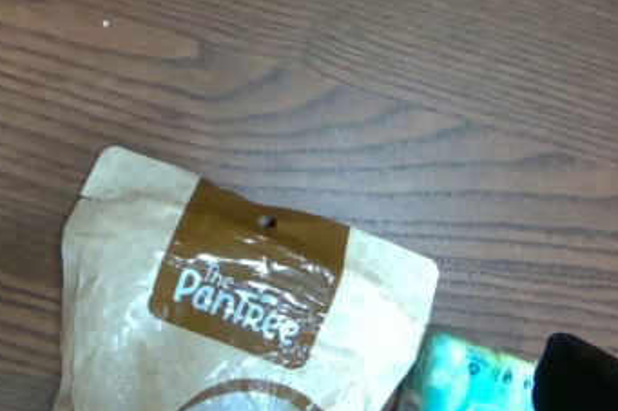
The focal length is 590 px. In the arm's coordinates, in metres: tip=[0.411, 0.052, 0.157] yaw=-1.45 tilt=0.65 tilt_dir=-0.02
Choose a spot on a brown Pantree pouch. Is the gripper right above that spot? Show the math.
Brown Pantree pouch: pixel (245, 310)
Where the gripper would land: (211, 302)
Offset right in the image ~ 0.014 m
Offset up in the image ~ -0.004 m
Image right, in the arm's axes = (cos(yaw), sin(yaw)) = (cos(-1.45), sin(-1.45)) = (0.121, -0.993)
Image up, in the arm's axes = (-sin(yaw), cos(yaw)) = (0.993, 0.121)
Move = offset right * image right + offset up * image up = 0.014 * (0.121, -0.993) + (-0.004) * (0.993, 0.121) = (-0.002, -0.014) m
Goal = tip + move = (0.411, 0.052) + (-0.002, -0.014) = (0.409, 0.038) m
Distance to move = sqrt((-0.002)**2 + (-0.014)**2) = 0.014 m
Lined up (within 0.02 m)? 0.014 < 0.02, so yes
